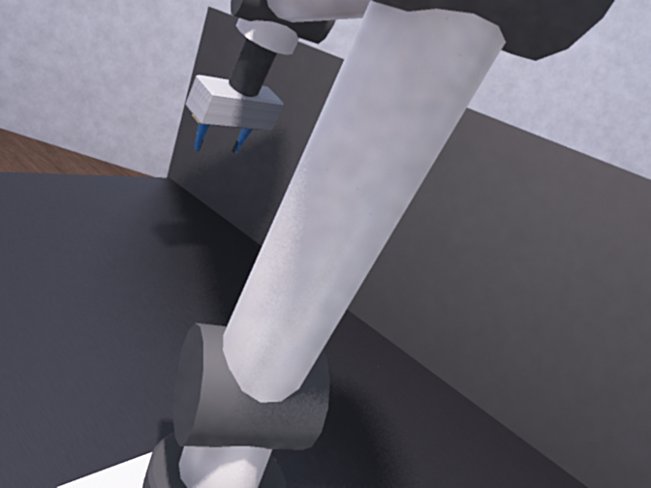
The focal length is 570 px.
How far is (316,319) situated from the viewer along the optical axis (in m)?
0.432

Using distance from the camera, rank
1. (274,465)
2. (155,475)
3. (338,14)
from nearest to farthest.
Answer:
(338,14) → (155,475) → (274,465)

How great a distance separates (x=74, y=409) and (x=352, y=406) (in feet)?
1.207

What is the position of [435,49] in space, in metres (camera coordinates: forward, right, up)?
(0.313, 0.059, 0.105)

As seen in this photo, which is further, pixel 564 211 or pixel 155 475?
pixel 564 211

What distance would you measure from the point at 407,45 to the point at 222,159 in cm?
103.2

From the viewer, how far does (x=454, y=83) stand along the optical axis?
0.326m

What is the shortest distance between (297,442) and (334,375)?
35.6 cm

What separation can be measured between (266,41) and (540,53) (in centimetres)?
46.3

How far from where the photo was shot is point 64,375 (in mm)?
676

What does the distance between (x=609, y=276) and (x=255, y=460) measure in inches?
21.48

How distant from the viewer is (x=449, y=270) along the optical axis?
947 mm

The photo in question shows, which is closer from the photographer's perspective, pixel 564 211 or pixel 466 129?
pixel 564 211

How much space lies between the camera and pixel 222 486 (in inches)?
20.80

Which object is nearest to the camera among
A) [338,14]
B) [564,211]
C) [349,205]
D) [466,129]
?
[349,205]

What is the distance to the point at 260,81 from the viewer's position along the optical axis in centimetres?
78.2

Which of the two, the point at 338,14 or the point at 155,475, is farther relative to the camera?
the point at 155,475

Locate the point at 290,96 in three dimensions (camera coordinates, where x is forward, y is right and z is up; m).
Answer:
(1.157, -0.072, 0.298)

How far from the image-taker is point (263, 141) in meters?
1.215

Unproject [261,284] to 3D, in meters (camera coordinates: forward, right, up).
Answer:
(0.435, -0.049, -0.031)

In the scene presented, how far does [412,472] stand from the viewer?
72.8 centimetres

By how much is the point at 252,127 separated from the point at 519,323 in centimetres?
49.7

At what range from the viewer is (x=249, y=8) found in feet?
2.268
